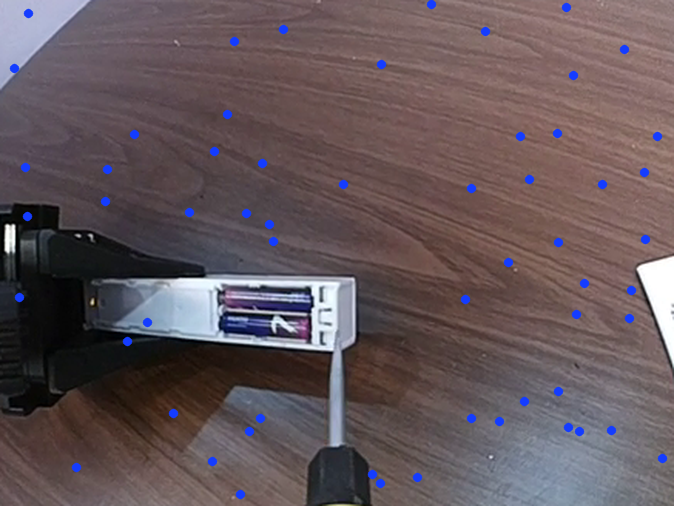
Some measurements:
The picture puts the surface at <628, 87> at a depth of 30.1 centimetres.
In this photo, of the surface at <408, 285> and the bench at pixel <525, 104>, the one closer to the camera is the surface at <408, 285>.
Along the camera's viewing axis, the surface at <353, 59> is 37.6 centimetres out.
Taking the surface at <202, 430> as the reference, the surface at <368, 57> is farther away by 12.5 centimetres.
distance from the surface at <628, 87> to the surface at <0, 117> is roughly 62.1 centimetres
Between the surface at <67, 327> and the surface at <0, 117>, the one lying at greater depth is the surface at <0, 117>.
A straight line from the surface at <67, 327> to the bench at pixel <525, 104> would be 30.0 centimetres long.
